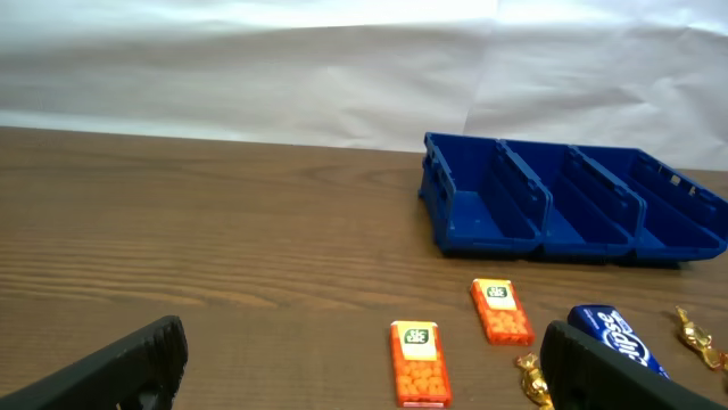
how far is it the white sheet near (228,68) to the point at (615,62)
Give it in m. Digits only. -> 0.588
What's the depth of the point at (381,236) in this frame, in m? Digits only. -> 0.422
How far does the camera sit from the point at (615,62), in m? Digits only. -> 0.554
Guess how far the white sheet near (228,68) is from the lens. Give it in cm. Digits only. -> 55.6
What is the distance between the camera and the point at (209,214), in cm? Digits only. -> 43.1
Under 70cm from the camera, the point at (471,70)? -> Yep
